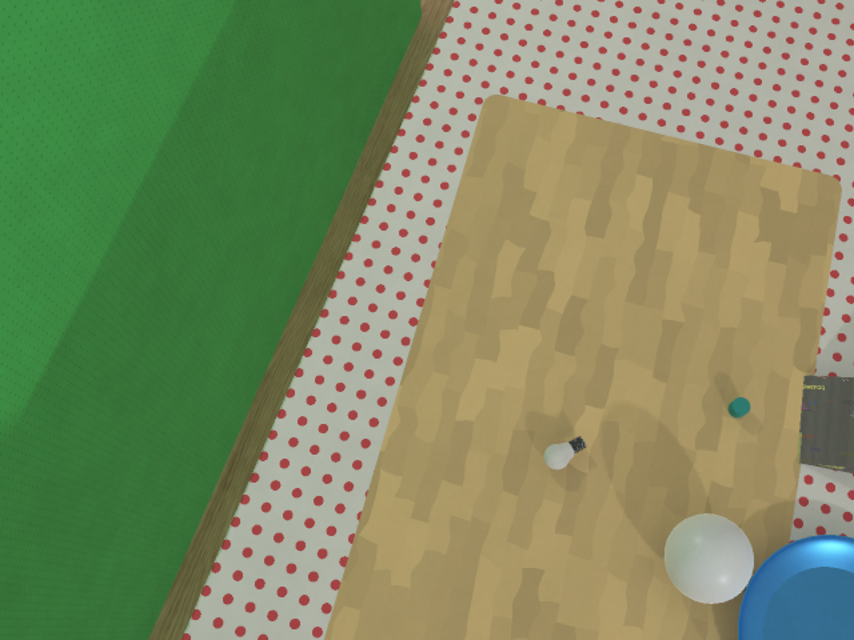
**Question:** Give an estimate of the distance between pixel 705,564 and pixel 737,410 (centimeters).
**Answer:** 14.5

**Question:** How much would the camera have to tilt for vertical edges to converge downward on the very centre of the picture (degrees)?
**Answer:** 18

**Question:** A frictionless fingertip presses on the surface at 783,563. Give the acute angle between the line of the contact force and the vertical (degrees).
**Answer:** 29

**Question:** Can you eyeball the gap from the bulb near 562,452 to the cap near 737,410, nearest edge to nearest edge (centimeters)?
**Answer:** 12.7

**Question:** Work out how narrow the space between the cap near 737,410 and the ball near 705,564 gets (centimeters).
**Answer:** 9.2

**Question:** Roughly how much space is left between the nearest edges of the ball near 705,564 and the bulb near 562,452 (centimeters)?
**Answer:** 9.3

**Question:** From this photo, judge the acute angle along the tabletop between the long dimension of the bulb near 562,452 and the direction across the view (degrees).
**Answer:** 29

